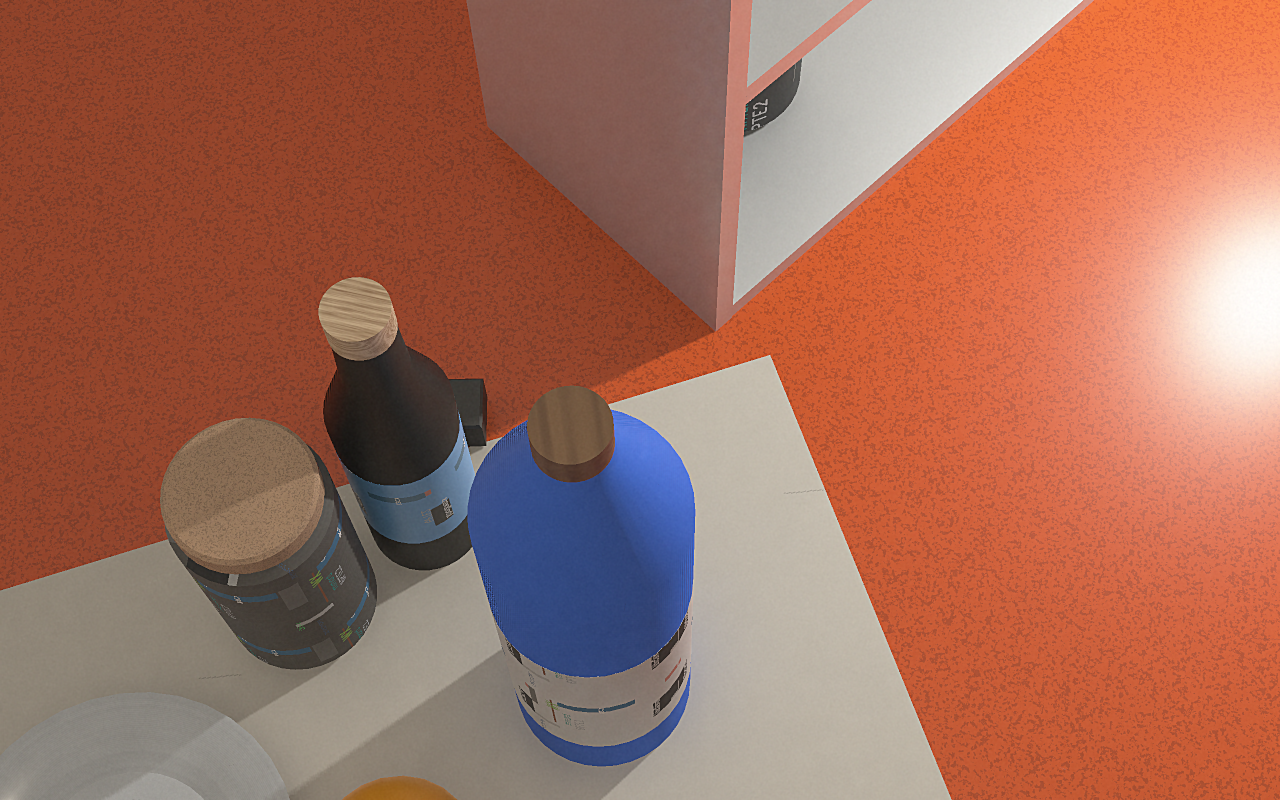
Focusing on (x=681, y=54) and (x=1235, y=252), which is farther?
(x=1235, y=252)

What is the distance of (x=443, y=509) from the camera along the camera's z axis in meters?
0.849

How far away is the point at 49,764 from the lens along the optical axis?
858 millimetres

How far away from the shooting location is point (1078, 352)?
95.8 cm

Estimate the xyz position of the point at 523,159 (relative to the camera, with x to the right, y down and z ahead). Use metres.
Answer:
(-0.068, -0.140, 1.018)

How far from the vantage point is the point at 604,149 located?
3.000 feet

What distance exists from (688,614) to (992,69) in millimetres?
439

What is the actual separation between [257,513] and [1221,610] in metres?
0.486

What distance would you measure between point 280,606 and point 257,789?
0.362 feet

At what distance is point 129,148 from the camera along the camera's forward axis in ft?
3.366

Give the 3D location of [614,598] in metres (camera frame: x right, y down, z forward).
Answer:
(-0.009, 0.074, 0.651)

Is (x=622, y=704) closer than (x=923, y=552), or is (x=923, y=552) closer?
(x=622, y=704)

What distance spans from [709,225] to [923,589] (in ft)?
0.714

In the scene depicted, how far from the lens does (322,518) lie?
77.7 centimetres

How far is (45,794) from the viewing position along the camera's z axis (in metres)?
0.855

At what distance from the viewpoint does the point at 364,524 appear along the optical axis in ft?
3.024

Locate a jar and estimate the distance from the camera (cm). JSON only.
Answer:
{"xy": [269, 542], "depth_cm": 75.5}

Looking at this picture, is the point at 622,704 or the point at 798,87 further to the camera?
the point at 798,87
